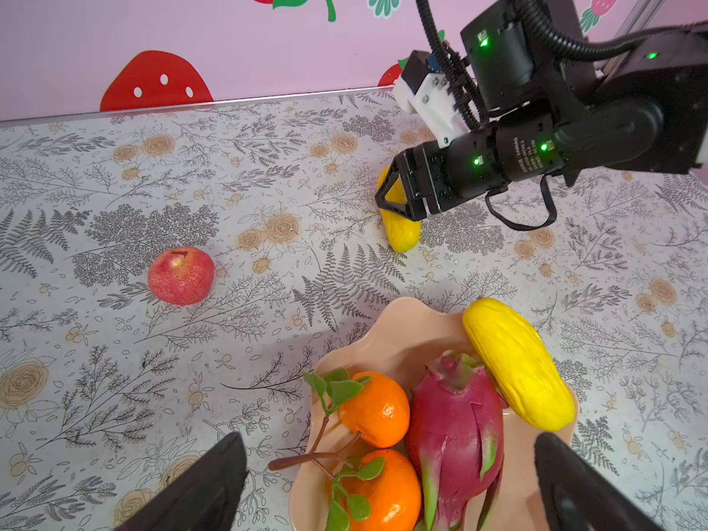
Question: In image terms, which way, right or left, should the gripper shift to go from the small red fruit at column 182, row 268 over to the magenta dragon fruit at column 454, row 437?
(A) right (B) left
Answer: A

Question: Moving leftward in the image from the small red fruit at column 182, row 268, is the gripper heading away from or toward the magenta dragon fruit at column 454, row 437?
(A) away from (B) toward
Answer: A

